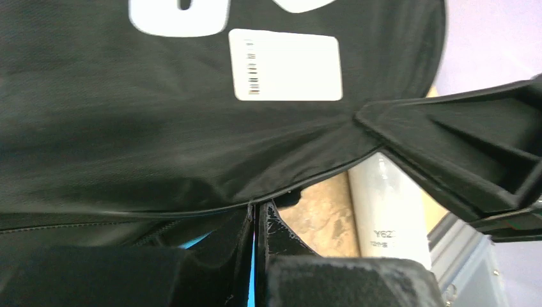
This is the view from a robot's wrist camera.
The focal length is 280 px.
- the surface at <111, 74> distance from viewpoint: 122 mm.
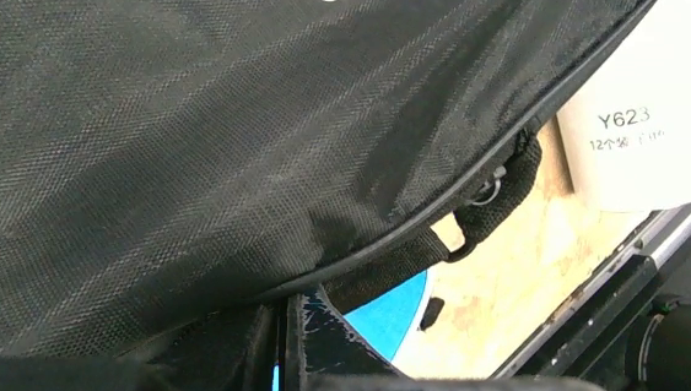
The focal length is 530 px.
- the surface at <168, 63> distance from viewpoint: 100 mm.
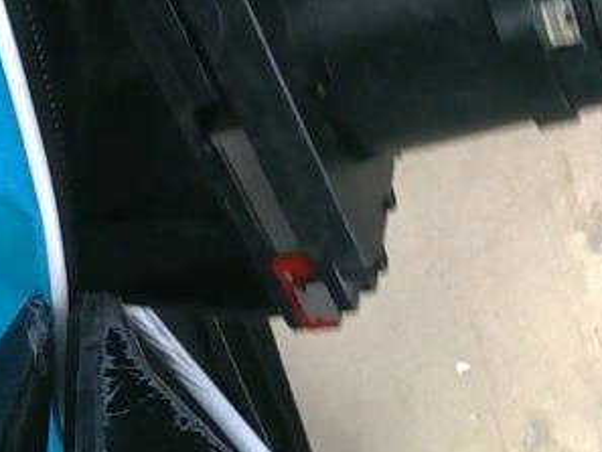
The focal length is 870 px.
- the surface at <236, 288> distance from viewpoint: 194 mm.
